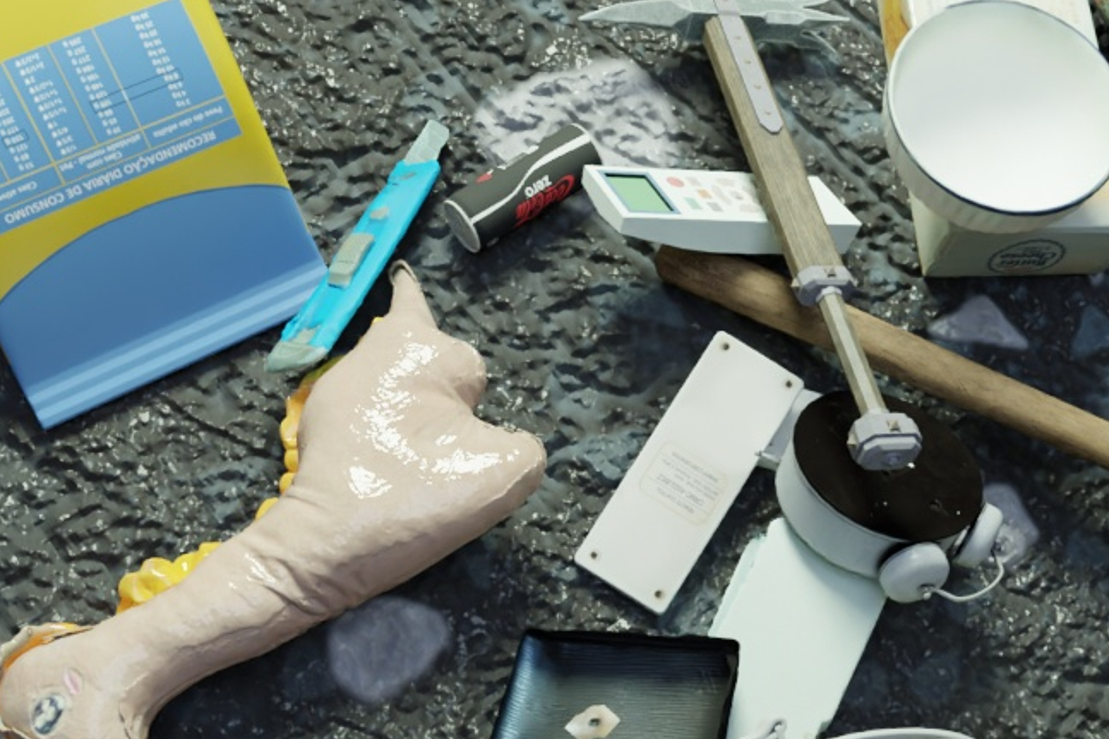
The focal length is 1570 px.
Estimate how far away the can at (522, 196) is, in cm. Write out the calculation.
Edges: (452, 231), (594, 142)
Real size across the view ~ 8.6 cm
Size in the image = sqrt((594 - 452)**2 + (231 - 142)**2) = 168 px
Depth = focal length * real size / size in the image = 1570 * 8.6 / 168 = 80.4 cm
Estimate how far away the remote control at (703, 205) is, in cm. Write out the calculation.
Edges: (592, 205), (858, 219)
Real size across the view ~ 13.4 cm
Size in the image = sqrt((858 - 592)**2 + (219 - 205)**2) = 266 px
Depth = focal length * real size / size in the image = 1570 * 13.4 / 266 = 79.1 cm
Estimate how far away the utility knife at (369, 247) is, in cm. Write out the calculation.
Edges: (447, 127), (286, 371)
Real size across the view ~ 14.3 cm
Size in the image = sqrt((447 - 286)**2 + (371 - 127)**2) = 292 px
Depth = focal length * real size / size in the image = 1570 * 14.3 / 292 = 76.9 cm
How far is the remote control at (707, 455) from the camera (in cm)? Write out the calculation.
Edges: (771, 359), (622, 592)
Real size across the view ~ 13.4 cm
Size in the image = sqrt((771 - 622)**2 + (592 - 359)**2) = 277 px
Depth = focal length * real size / size in the image = 1570 * 13.4 / 277 = 75.9 cm
